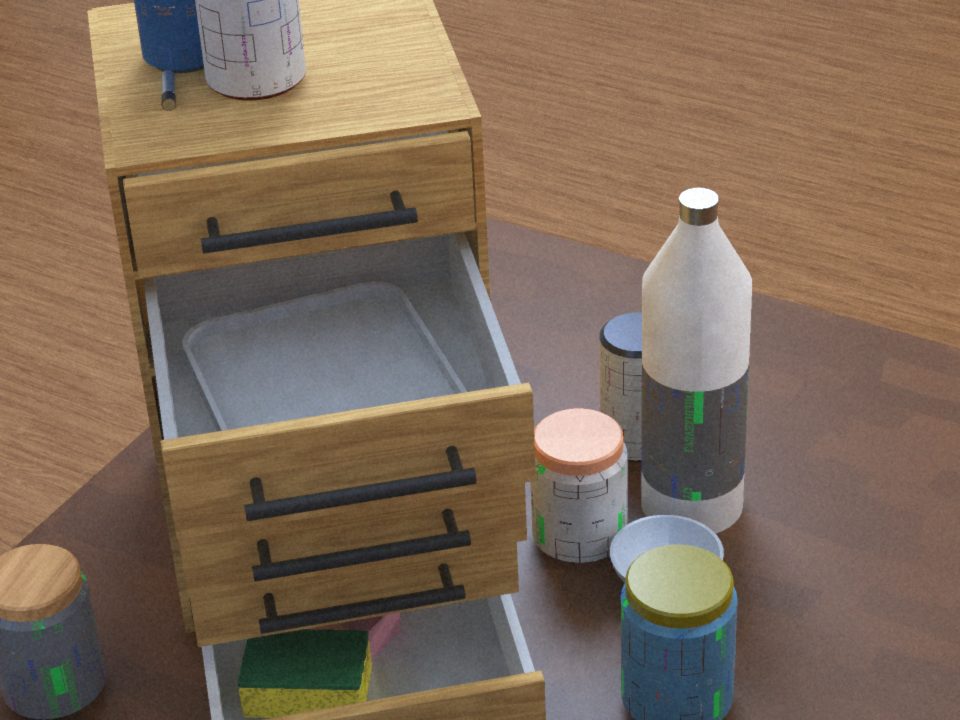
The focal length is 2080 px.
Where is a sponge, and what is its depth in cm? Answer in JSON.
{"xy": [304, 671], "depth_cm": 158.8}
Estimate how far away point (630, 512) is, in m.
1.797
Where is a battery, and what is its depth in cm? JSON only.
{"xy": [168, 90], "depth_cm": 150.6}
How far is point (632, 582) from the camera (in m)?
1.540
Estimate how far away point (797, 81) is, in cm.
406.1
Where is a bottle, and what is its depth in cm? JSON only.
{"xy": [695, 370], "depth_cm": 166.4}
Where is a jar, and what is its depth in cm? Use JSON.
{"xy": [678, 635], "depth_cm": 151.9}
